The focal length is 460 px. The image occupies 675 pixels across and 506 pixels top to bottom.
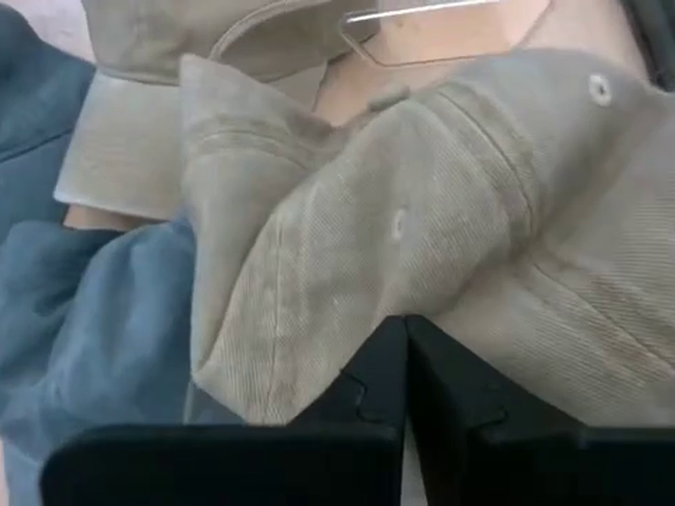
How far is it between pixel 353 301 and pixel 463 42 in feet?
0.670

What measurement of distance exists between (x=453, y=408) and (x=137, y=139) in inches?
8.86

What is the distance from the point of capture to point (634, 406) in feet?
0.302

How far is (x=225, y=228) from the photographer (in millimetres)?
131

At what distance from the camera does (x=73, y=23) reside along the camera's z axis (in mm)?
361

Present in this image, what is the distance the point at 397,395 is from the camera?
6.6cm

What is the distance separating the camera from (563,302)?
9.8cm

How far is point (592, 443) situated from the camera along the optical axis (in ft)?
0.108

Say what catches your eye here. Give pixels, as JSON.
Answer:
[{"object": "tan corduroy hat", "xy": [521, 241]}]

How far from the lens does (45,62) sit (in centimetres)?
32.1

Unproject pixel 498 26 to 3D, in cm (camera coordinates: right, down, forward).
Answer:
(9.2, -12.9, 25.2)

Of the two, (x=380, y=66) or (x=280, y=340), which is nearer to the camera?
(x=280, y=340)

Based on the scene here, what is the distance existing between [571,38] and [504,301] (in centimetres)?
20.0

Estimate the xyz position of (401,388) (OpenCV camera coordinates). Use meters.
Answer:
(0.010, 0.021, 0.068)

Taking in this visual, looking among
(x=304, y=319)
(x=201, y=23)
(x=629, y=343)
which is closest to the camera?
(x=629, y=343)

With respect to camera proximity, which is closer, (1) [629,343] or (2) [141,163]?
(1) [629,343]

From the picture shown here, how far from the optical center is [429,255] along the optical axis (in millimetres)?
104
